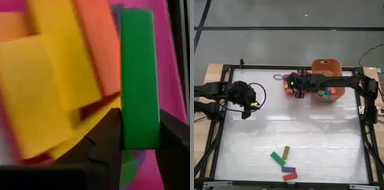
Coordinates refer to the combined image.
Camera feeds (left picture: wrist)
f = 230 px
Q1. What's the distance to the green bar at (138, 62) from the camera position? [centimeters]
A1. 9.2 cm

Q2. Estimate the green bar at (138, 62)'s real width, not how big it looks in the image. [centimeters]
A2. 1.4 cm

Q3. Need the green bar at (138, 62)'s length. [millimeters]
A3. 58 mm

